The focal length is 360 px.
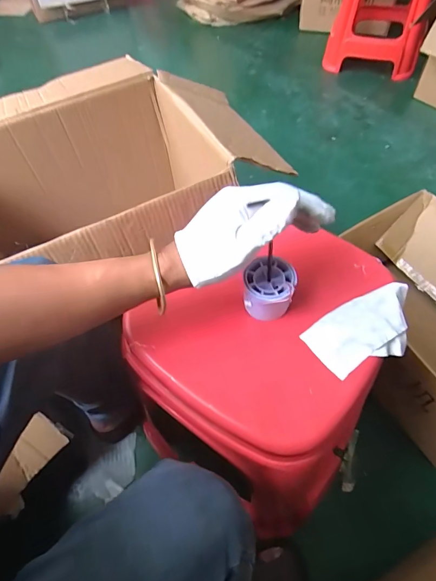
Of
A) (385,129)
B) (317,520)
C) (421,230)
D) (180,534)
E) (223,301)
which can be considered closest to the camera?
(180,534)

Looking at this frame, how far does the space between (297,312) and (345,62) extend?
1.442 metres

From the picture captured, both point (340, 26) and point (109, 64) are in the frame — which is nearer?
point (109, 64)

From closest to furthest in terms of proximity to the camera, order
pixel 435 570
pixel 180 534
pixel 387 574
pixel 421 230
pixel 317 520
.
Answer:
1. pixel 180 534
2. pixel 435 570
3. pixel 387 574
4. pixel 317 520
5. pixel 421 230

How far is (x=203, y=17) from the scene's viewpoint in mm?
1778

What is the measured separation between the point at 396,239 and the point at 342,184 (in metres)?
0.400

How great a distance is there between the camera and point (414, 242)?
801 mm

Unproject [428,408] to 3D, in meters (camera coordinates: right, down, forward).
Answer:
(0.358, 0.200, 0.626)

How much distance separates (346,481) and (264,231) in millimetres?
521

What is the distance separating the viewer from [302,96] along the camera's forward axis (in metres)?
1.358

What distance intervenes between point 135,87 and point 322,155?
0.720 meters

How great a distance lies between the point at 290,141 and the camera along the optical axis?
4.119 ft

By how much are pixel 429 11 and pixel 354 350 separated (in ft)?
4.607

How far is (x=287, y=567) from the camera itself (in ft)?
2.005

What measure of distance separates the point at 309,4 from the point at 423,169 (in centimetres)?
101.5

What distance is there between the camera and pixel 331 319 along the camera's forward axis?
39.0 centimetres

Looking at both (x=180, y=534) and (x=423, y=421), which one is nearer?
(x=180, y=534)

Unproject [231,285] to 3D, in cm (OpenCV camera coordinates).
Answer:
(1.6, -0.6, 40.8)

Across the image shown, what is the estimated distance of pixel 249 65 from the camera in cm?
157.1

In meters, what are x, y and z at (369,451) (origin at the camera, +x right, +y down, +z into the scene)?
(0.299, 0.316, 0.729)

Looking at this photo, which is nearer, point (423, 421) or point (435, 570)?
point (435, 570)

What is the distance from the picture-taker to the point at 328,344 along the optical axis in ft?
1.234

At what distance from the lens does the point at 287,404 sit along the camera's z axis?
1.179 ft
